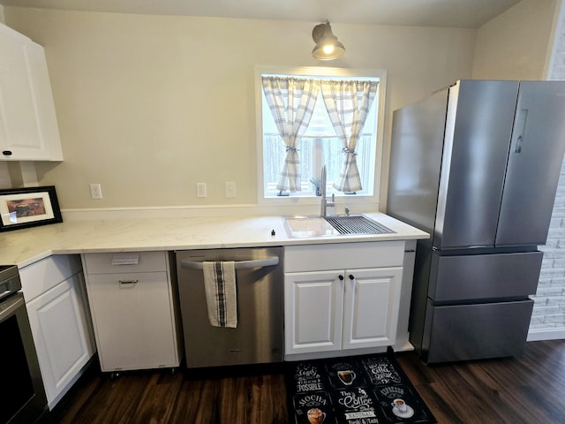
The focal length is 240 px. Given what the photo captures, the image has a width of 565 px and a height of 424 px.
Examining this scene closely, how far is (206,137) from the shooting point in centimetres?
192

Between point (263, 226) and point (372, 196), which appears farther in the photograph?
point (372, 196)

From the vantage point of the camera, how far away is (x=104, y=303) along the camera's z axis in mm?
1461

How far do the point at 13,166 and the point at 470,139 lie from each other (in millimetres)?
2970

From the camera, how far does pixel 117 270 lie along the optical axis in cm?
143

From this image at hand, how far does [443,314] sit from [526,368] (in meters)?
0.72

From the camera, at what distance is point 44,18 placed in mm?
1661

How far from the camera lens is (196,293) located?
1.46 m

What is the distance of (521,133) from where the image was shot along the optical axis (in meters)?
1.38

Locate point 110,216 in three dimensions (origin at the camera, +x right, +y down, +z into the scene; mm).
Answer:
(-1362, 39, 1938)

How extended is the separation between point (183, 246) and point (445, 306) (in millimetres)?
1671

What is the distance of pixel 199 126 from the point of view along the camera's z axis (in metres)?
1.90

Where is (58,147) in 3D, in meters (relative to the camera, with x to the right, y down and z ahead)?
(-1.64, -0.47, 1.79)

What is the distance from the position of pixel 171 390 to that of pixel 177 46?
91.2 inches

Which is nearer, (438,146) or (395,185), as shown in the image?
(438,146)

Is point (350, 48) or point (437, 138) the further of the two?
point (350, 48)

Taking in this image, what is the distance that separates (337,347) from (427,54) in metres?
2.34

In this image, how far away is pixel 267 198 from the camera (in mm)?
2049

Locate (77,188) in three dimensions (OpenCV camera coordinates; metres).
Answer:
(-1.58, -0.18, 1.88)

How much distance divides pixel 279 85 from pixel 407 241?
57.7 inches

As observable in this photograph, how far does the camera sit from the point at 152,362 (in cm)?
156
